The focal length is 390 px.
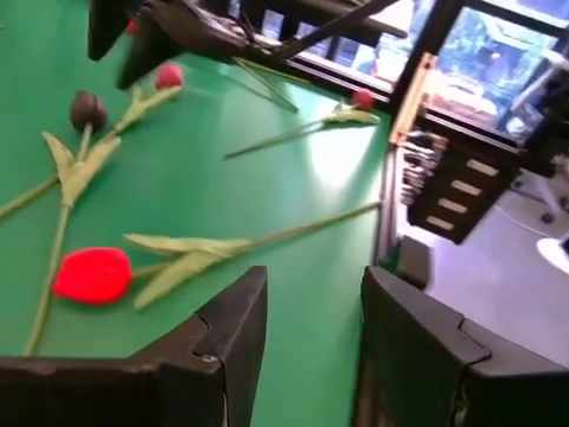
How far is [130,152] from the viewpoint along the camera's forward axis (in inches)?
14.73

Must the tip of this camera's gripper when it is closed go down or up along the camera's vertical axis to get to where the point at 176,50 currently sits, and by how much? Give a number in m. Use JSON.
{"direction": "up", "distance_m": 0.152}

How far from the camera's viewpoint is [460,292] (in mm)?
1709

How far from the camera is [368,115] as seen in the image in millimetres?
599

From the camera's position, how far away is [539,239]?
2.31 meters

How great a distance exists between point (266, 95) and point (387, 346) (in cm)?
53.3

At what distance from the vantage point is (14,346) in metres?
0.20

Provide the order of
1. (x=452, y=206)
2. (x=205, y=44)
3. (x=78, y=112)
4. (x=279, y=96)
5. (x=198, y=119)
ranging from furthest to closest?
(x=452, y=206) > (x=279, y=96) > (x=198, y=119) > (x=78, y=112) > (x=205, y=44)

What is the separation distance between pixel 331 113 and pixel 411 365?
21.25 inches

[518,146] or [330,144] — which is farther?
[518,146]

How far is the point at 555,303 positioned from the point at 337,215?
6.518 feet

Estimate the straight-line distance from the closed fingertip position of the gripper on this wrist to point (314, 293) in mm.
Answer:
204

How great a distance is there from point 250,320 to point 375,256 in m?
0.30

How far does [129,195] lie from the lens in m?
0.33

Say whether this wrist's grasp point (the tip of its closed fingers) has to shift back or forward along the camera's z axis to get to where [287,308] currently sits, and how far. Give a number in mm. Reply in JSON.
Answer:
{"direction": "forward", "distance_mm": 178}

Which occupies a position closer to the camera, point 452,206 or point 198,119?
point 198,119

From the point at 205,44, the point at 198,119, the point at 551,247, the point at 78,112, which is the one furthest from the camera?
the point at 551,247

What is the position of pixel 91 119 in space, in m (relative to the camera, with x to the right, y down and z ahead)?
(-0.185, -0.090, 0.359)

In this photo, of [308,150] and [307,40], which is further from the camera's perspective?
[307,40]

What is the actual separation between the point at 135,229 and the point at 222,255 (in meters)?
0.07

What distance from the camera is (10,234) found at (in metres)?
0.26

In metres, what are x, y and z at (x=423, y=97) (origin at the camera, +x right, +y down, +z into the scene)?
(0.214, -0.179, 0.602)

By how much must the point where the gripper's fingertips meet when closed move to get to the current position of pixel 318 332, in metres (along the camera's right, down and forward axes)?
(0.019, 0.067, 0.170)

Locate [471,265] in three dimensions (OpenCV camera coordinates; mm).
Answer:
(904, 251, 1891)

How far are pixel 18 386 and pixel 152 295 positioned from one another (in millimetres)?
236

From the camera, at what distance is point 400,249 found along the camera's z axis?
29.7 centimetres

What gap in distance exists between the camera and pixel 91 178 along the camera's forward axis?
32.9cm
